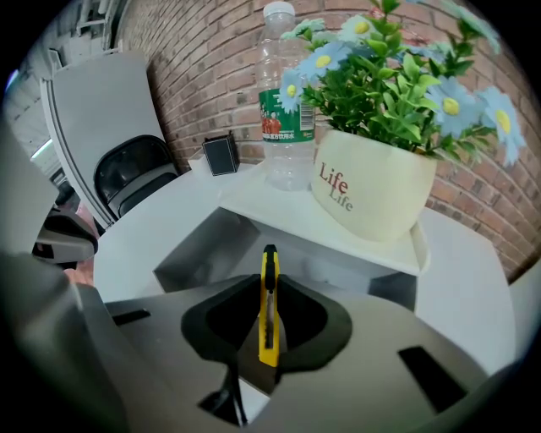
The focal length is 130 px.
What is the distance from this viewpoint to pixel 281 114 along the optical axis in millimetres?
104

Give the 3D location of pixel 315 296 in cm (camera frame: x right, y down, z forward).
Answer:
(2.6, 5.0, 6.6)

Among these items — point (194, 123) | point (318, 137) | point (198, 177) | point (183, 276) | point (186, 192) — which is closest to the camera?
point (183, 276)

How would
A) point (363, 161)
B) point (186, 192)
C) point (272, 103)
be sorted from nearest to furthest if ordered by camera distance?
point (363, 161) < point (272, 103) < point (186, 192)

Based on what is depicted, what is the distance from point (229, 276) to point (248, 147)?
0.428 m

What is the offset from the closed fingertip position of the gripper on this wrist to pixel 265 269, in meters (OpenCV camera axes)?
(0.000, 0.001, 0.010)

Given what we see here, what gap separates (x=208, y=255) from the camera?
0.557 feet

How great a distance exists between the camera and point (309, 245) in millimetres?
145

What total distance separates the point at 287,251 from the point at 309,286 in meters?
0.089

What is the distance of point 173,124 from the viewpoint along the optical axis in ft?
1.775

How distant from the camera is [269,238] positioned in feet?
0.609

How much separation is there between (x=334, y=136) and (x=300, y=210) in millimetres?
80

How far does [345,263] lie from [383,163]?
0.373 feet

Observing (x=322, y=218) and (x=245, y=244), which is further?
(x=245, y=244)

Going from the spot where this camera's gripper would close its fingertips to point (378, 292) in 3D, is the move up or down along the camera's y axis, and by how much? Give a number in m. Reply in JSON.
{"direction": "down", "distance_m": 0.036}

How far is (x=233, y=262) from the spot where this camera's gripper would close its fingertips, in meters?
0.077

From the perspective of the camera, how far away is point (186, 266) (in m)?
0.139

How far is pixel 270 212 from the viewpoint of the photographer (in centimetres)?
14.1

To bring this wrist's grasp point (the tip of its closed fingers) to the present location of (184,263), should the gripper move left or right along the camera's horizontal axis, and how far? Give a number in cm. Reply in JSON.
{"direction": "left", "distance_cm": 10.2}

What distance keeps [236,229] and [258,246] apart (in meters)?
0.048

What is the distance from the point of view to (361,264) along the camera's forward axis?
0.116 metres

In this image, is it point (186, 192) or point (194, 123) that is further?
point (194, 123)

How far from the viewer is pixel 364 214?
8.8cm

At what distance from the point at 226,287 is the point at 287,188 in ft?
0.436

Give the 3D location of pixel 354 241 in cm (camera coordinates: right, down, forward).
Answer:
(7.4, 2.5, 10.1)

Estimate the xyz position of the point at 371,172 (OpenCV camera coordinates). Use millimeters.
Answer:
(68, -28, 72)

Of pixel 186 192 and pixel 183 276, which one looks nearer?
pixel 183 276
